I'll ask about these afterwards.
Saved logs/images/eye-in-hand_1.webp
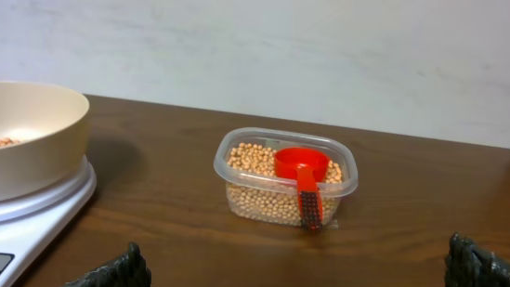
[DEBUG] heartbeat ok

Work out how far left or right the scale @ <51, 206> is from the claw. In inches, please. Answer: left: 9.2
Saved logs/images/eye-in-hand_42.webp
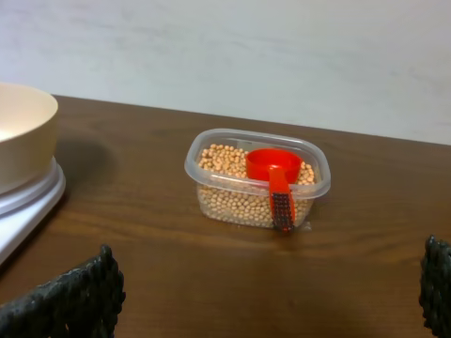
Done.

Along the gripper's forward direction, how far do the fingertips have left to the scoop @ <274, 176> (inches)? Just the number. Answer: 8.2
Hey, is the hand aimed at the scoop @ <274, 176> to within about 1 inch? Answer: Nope
